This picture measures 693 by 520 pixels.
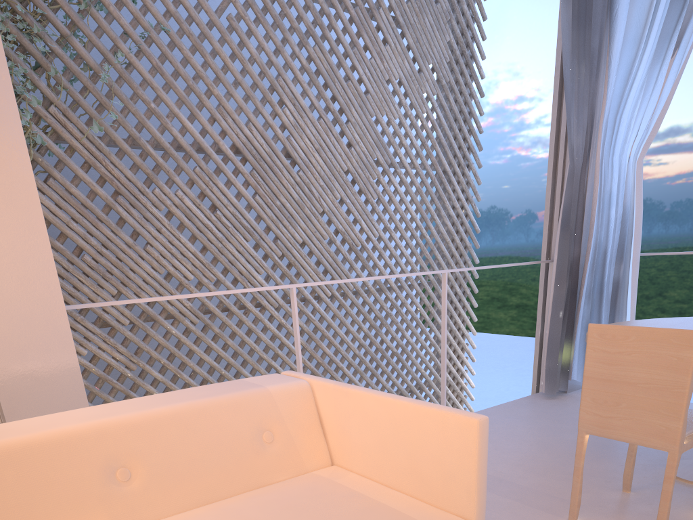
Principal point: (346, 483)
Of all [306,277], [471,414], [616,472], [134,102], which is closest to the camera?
[471,414]

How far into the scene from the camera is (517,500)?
1299 millimetres

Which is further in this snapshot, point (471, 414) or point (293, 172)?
point (293, 172)

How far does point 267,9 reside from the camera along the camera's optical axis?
2.80 m

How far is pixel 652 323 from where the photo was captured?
4.71ft

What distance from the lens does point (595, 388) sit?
106 cm

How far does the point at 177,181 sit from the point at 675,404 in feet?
8.46

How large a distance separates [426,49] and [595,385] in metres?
3.59

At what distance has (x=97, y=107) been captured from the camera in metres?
2.44

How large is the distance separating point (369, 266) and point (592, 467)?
8.70 ft

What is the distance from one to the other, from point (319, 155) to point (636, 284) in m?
2.13

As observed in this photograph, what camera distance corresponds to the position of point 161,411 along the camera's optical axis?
0.85 m

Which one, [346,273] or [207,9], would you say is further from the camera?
[346,273]

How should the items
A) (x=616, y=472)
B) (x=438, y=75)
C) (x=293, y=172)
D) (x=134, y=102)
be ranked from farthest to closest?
(x=438, y=75)
(x=293, y=172)
(x=134, y=102)
(x=616, y=472)

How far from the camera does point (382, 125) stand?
347 cm

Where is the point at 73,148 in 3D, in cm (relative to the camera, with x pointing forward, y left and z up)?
(237, 116, 143)

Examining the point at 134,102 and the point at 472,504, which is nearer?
the point at 472,504

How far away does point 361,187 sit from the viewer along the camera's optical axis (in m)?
3.47

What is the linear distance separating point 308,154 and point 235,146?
1.48ft

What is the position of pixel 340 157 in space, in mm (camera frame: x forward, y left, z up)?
(3307, 34, 1939)

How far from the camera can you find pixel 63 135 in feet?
7.62

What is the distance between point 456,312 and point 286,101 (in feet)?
6.79

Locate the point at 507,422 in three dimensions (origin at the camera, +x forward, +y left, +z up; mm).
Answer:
(1858, -539, 204)
